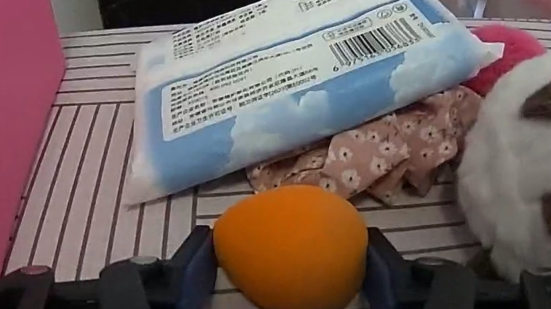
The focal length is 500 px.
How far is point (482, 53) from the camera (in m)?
0.172
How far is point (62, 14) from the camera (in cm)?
99.3
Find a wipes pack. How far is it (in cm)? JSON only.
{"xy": [255, 82], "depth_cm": 18.8}
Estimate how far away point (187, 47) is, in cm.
22.5
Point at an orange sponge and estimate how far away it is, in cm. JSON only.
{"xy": [288, 246], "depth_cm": 13.2}
